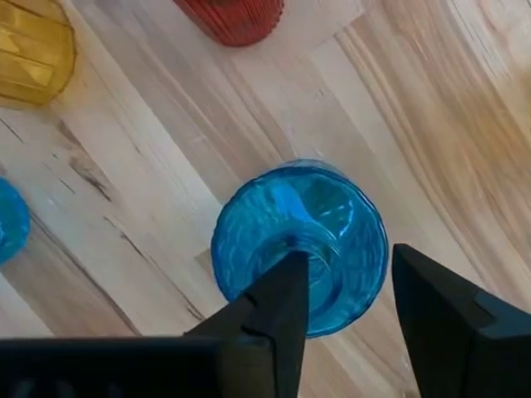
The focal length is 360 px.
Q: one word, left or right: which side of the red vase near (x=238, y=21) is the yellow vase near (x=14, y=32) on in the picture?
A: left
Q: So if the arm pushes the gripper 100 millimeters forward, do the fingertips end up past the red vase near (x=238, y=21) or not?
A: yes
